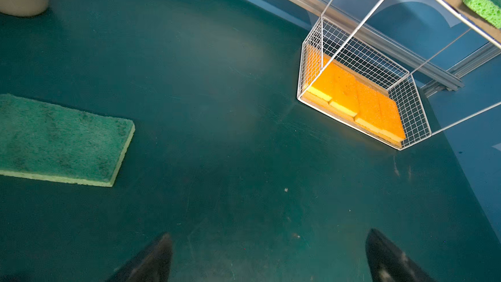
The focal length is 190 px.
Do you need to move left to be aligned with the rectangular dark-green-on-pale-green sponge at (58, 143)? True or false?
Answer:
True
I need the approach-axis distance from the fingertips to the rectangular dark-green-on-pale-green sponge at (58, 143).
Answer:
Approximately 9.8cm.
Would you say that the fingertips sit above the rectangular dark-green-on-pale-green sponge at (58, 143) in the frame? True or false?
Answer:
False.
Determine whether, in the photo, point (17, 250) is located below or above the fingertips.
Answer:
Below.
